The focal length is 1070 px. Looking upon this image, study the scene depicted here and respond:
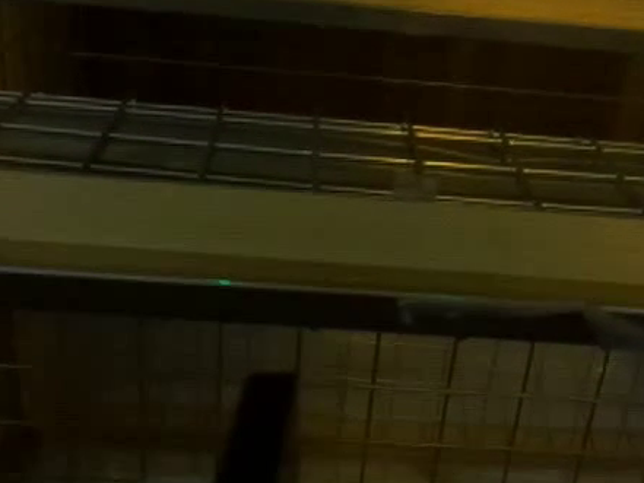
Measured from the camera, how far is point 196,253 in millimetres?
238

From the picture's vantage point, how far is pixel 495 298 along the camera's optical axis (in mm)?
241

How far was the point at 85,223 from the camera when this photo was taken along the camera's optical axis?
0.244 metres

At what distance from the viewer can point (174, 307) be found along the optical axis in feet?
0.790

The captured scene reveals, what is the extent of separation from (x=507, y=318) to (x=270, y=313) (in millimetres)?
54

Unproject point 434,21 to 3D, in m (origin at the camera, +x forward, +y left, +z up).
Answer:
(0.419, -0.044, 0.085)

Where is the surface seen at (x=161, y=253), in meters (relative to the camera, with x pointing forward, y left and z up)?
(0.238, 0.035, -0.003)

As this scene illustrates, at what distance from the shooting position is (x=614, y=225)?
0.261 m

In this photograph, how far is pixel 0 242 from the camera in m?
0.237

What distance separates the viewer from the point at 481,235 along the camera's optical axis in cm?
25.3

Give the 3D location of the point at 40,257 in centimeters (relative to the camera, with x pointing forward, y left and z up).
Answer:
(23.9, 6.2, -0.4)

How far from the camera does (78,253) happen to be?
0.781 ft

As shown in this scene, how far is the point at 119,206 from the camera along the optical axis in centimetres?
25.3

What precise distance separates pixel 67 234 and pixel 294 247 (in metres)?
0.050
